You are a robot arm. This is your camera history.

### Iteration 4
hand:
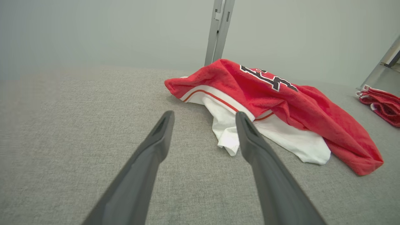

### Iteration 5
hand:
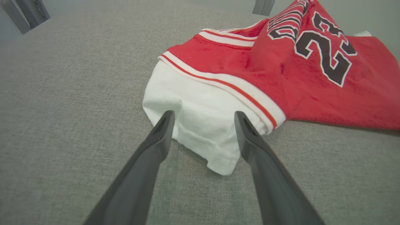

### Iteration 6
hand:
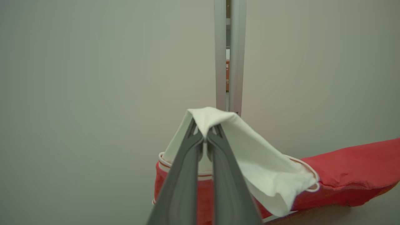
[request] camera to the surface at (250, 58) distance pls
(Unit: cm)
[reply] 40.8 centimeters
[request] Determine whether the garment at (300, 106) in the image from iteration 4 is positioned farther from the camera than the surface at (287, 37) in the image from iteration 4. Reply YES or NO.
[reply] NO
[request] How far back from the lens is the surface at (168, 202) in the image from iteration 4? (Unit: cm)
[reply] 15.5 centimeters
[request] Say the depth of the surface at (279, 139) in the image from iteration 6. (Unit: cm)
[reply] 51.8 centimeters
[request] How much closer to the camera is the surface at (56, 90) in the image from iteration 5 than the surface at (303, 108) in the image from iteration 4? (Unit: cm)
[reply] 6.6 centimeters
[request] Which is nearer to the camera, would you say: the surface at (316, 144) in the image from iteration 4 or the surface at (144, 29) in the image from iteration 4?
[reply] the surface at (316, 144) in the image from iteration 4
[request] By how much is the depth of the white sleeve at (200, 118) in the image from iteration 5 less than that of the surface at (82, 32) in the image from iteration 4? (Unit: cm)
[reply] 46.6 centimeters
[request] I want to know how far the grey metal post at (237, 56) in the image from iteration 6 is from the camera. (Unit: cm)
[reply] 39.8 centimeters
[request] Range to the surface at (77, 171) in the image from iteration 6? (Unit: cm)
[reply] 40.9 centimeters
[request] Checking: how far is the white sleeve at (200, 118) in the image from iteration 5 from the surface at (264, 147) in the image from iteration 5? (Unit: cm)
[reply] 5.1 centimeters
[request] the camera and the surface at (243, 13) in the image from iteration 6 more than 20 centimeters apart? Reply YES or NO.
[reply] YES
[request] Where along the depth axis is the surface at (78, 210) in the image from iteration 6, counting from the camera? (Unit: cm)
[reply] 44.8 centimeters
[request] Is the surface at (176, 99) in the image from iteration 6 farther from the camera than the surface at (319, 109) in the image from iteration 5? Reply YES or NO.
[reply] YES
